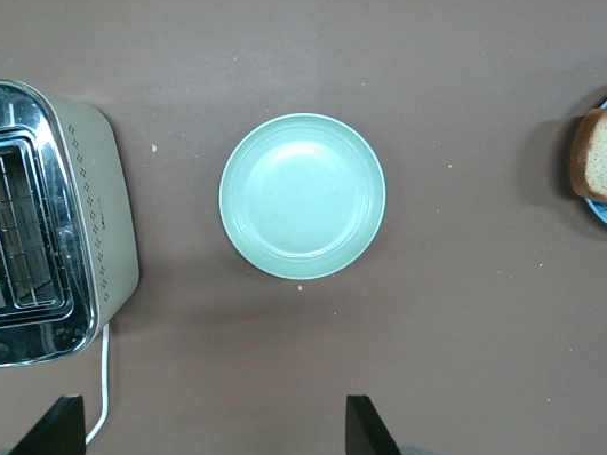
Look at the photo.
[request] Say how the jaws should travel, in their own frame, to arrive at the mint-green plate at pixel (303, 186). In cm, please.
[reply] right 8.1; up 9.0; forward 38.7
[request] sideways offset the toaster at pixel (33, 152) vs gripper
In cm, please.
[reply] left 16.4
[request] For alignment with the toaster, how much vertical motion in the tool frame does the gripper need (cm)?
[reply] up 11.4
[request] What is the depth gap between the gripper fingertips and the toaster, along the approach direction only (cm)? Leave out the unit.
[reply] 20.9
